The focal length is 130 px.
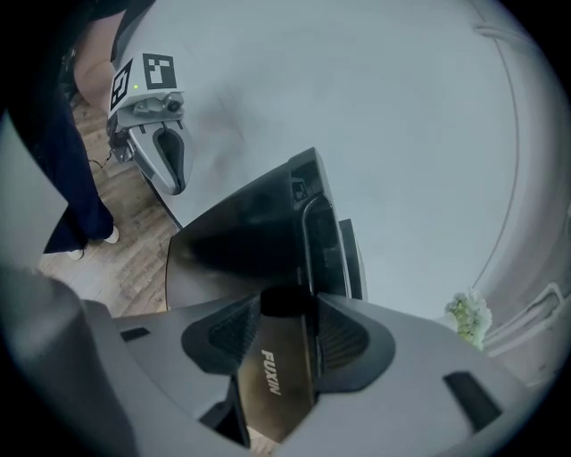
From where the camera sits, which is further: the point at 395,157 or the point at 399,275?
the point at 399,275

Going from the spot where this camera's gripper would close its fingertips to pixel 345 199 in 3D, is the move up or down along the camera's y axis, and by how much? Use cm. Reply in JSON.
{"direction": "up", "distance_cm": 15.8}

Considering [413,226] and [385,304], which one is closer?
[413,226]

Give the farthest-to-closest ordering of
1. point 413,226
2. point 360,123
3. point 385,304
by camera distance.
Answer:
1. point 385,304
2. point 413,226
3. point 360,123

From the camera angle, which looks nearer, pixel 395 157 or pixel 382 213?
pixel 395 157

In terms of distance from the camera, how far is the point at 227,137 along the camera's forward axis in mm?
457

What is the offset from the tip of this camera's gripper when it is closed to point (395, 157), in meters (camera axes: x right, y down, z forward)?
(0.359, -0.281, 0.235)

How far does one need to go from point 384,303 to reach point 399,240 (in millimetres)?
636

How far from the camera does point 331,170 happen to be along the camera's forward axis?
1.438 ft

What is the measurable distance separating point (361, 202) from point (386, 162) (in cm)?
16.6

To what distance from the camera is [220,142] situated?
1.562 feet

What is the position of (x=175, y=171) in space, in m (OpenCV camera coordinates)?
(-0.155, -0.076, 0.146)

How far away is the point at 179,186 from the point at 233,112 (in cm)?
45.0

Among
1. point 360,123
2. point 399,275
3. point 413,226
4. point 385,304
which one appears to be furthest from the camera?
point 385,304

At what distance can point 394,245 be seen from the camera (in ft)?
1.718

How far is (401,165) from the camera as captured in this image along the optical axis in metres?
0.348

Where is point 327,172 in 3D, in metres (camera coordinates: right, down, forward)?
(0.140, -0.193, 0.446)

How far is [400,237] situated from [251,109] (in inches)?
31.09

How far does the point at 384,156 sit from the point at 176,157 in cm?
53.3

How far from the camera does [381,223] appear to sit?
0.489 m

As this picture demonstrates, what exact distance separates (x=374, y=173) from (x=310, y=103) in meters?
0.309

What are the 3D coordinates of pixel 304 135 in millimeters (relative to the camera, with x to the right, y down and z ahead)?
(55, -304, 392)

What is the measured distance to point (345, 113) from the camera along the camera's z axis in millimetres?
318

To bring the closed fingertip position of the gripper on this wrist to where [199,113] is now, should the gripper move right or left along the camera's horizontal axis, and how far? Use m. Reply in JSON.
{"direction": "left", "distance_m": 0.374}

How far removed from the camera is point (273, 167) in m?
0.488

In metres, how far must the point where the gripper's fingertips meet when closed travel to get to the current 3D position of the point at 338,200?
0.462

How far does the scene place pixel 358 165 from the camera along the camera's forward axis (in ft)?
1.313
